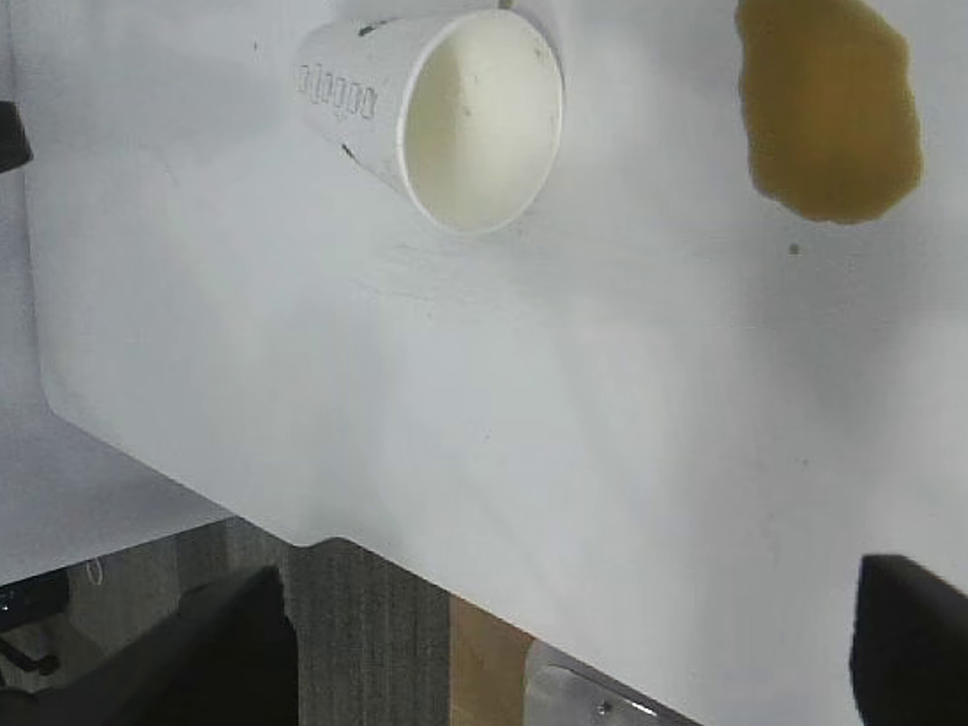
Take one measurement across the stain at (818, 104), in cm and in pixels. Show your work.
Physical size ≈ 5.9 cm
Edge pixels: (744, 113), (911, 95)
Size in pixels = √((911 − 744)² + (113 − 95)²) = 168 px
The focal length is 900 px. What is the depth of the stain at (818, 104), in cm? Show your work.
Distance from the camera = focal length × physical size ÷ size in pixels = 900 × 5.9 ÷ 168 = 31.6 cm
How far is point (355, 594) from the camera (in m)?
1.805
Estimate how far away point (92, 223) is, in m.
0.651
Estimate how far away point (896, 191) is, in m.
0.307
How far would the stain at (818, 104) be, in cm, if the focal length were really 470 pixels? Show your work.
Distance from the camera = focal length × physical size ÷ size in pixels = 470 × 5.9 ÷ 168 = 16.5 cm
